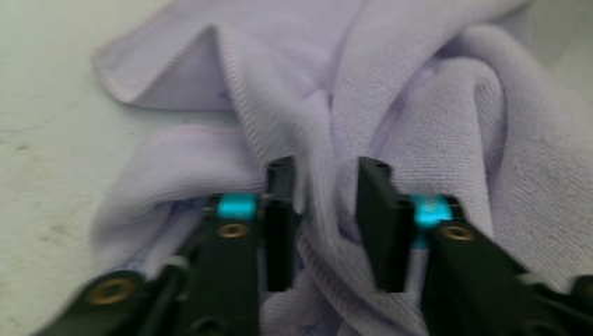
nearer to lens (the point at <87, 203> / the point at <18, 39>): The point at <87, 203>.
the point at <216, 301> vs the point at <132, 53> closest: The point at <216, 301>.
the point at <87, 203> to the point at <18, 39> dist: 12.3 cm.
